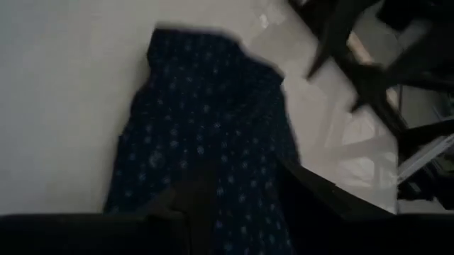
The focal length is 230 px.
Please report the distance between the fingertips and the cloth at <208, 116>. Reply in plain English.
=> The Euclidean distance from the gripper fingertips to the cloth at <208, 116> is 13.2 cm.
